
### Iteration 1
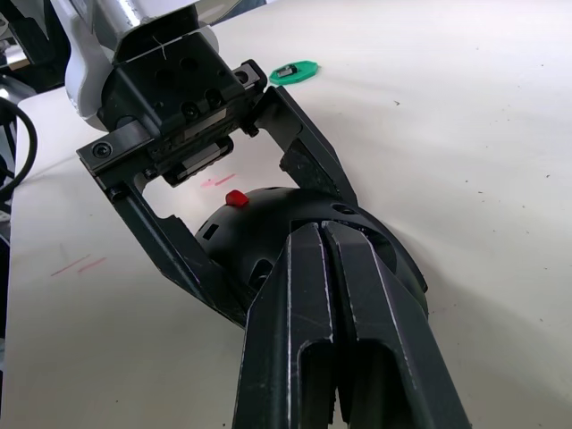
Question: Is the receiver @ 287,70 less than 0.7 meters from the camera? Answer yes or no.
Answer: yes


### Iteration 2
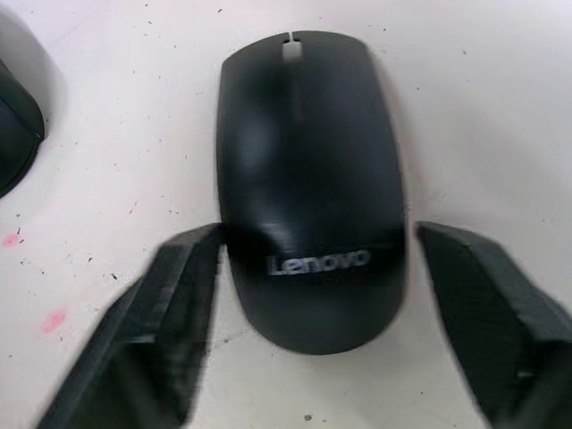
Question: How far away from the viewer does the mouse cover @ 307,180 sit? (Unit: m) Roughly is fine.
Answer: 0.10


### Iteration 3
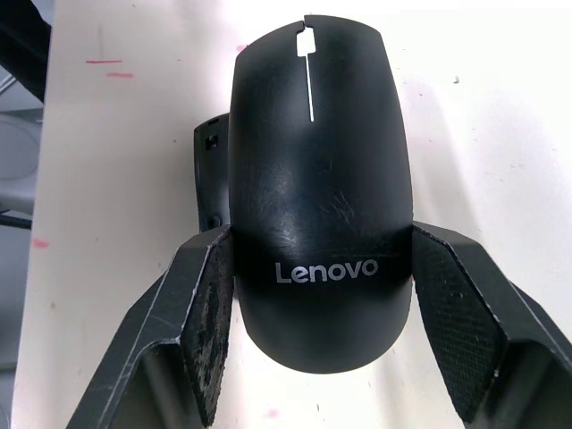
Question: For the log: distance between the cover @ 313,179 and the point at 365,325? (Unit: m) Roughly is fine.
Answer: 0.04

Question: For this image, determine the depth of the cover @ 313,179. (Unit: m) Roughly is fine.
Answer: 0.09

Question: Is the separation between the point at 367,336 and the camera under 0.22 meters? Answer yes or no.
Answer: yes

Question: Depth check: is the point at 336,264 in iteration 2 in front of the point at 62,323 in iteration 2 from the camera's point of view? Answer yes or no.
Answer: yes

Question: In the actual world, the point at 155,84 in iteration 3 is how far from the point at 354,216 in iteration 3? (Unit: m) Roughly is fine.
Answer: 0.18

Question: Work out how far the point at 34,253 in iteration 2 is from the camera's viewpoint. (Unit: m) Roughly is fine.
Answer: 0.13

